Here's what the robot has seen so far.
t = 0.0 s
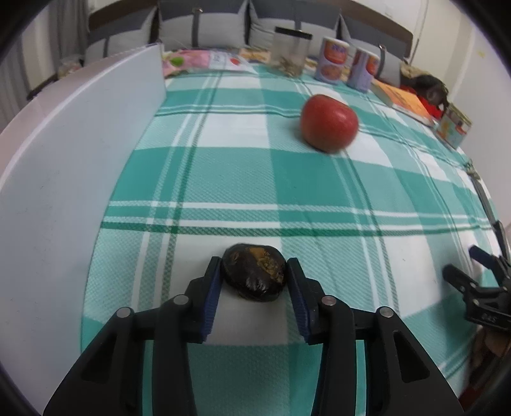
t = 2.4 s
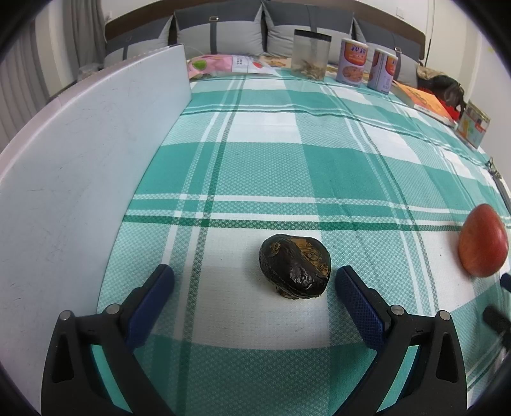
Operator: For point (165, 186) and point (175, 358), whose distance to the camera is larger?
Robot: point (165, 186)
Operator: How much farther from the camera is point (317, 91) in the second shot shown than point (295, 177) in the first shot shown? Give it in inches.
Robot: 4.6 inches
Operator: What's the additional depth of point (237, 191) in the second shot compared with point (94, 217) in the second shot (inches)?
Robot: 2.0 inches
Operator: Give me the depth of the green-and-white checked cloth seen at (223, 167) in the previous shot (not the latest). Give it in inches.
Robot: 7.0 inches
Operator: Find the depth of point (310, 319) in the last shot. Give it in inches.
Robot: 3.7 inches
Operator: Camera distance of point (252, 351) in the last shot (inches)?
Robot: 3.3 inches
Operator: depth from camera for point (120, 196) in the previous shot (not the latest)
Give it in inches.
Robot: 6.0 inches
